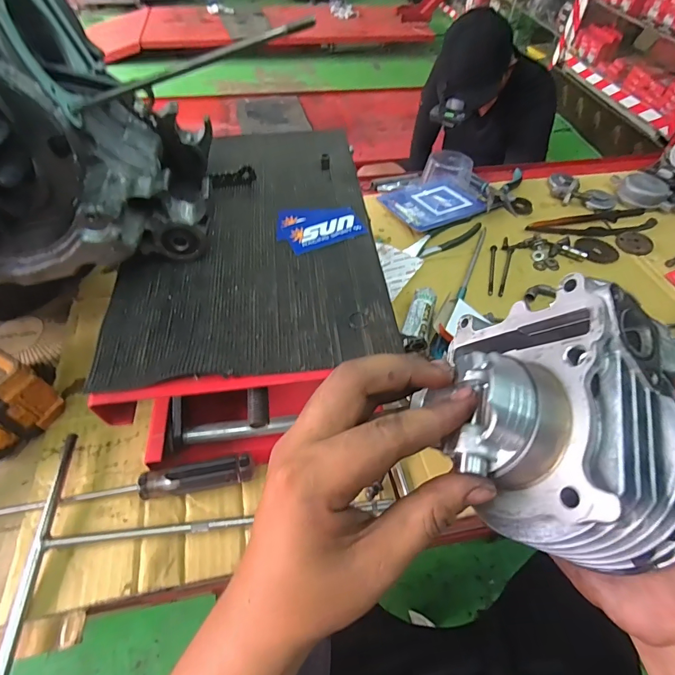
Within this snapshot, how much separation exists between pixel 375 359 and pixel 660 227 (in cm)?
72.4

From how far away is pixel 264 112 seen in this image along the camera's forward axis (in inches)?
81.18

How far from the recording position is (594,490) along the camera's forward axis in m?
0.154

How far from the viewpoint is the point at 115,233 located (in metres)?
0.287

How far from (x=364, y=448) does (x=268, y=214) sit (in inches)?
11.46

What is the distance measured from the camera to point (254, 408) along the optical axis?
282 millimetres

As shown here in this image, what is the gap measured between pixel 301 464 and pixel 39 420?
36.0 cm

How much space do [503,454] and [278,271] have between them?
0.780 ft

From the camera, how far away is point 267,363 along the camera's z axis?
0.285 meters

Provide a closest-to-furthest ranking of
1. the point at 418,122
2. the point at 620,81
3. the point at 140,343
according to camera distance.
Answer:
the point at 140,343, the point at 418,122, the point at 620,81

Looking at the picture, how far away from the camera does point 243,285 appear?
0.334 meters

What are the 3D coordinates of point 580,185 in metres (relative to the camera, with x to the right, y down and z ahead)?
(0.455, -0.285, 0.739)

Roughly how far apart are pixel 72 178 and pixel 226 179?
0.163 metres

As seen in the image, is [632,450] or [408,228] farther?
[408,228]

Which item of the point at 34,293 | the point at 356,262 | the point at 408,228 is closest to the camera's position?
the point at 356,262

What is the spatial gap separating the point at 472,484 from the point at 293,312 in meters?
0.190

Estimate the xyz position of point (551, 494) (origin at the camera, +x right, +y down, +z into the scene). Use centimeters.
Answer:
(9.2, 6.7, 16.9)

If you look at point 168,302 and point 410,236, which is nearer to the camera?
point 168,302

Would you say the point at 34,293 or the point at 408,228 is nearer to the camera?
the point at 34,293

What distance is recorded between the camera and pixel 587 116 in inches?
89.27

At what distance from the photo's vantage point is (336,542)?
165 mm

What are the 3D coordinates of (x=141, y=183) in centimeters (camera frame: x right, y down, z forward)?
(-15.3, -12.1, 30.8)

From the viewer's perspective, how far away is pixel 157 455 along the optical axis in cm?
36.3
